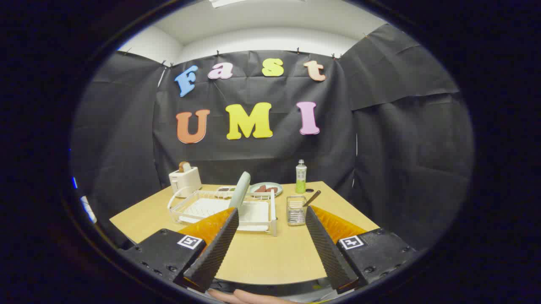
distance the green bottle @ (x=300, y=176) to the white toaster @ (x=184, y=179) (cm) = 66
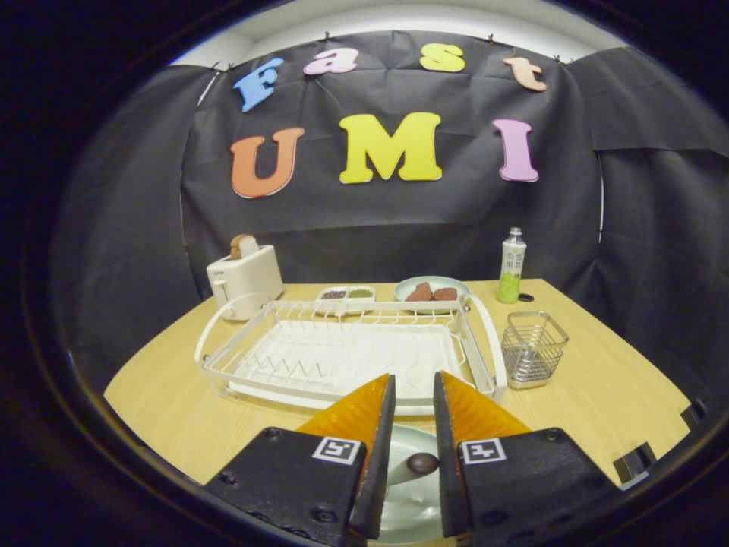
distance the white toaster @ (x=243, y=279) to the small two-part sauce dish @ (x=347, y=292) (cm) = 30
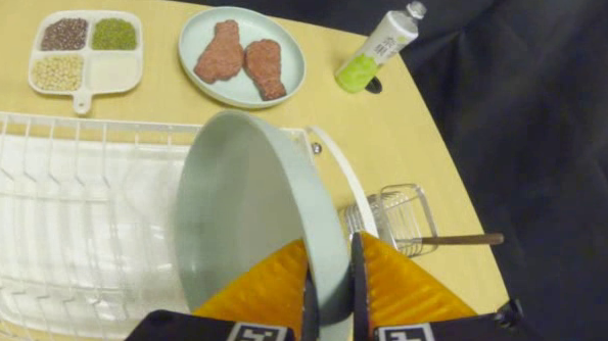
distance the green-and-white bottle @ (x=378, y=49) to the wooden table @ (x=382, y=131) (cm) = 17
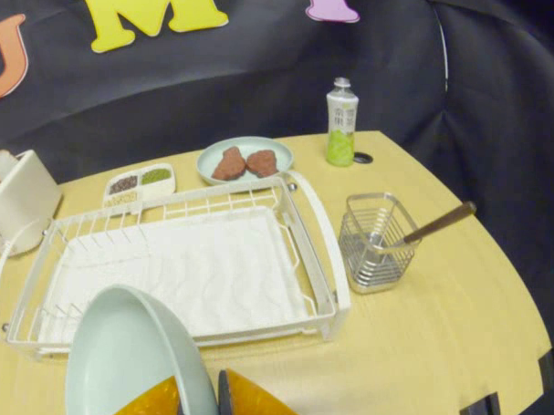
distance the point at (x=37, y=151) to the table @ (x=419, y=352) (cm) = 101
